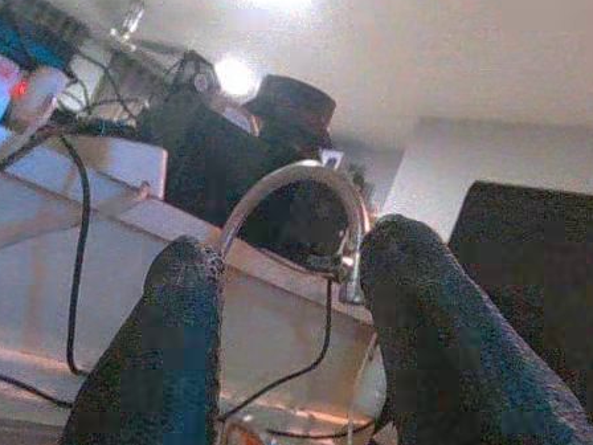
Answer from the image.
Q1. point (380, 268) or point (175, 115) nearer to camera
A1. The closer one is point (380, 268).

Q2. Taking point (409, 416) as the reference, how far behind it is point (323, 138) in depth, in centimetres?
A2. Roughly 79.4 centimeters.

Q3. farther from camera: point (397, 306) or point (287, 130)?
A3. Point (287, 130).

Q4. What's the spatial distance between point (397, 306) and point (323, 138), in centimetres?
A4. About 80.0 centimeters apart.

